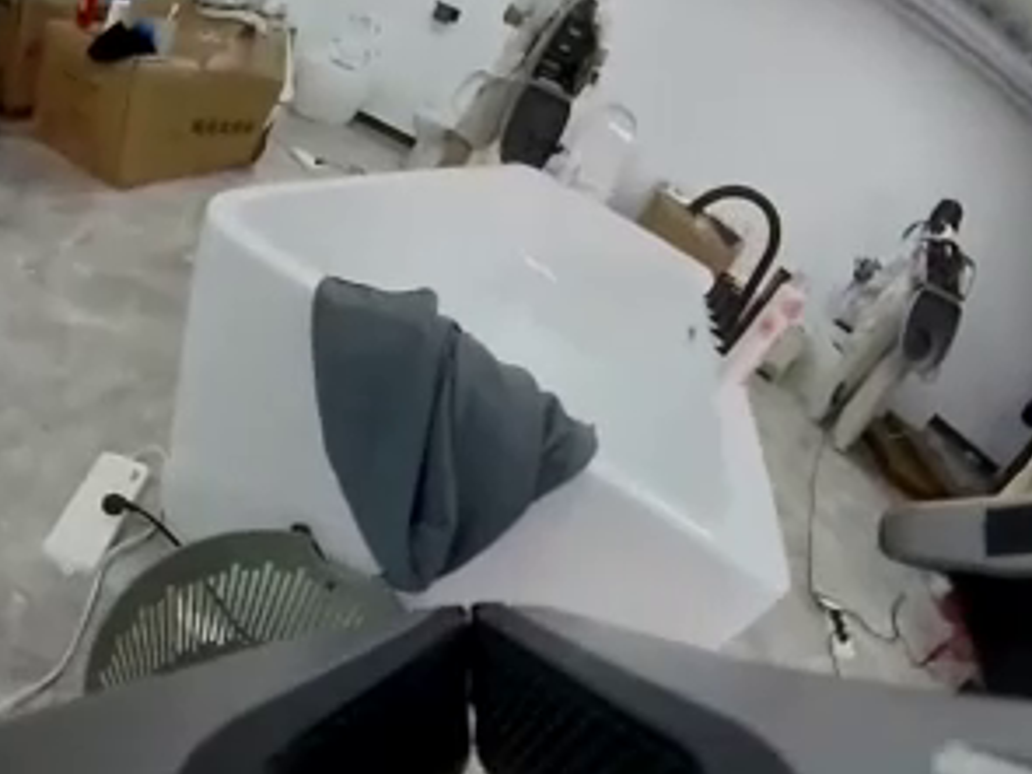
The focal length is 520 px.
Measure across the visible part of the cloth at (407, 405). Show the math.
Real size ≈ 26.9 cm
Opposite edges: (315, 292), (507, 528)
Apparent size = √((507 − 315)² + (528 − 292)²) = 304 px
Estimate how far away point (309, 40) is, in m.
3.56
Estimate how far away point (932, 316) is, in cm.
217.3
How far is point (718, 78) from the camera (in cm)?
299.3
